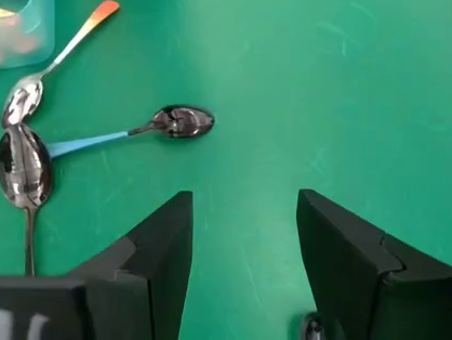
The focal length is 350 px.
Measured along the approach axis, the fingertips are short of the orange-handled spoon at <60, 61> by 25.1 centimetres.
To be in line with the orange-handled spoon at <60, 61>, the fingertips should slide 15.4 centimetres left.
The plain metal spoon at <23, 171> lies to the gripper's left.
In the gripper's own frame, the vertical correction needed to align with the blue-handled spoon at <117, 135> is 4.3 centimetres down.
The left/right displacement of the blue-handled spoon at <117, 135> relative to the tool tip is 8.9 centimetres left.
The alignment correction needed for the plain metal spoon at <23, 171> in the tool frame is 15.1 centimetres left and 5.6 centimetres down.
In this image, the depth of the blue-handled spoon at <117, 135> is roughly 30.6 centimetres.
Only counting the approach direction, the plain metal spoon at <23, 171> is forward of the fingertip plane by 14.7 centimetres.
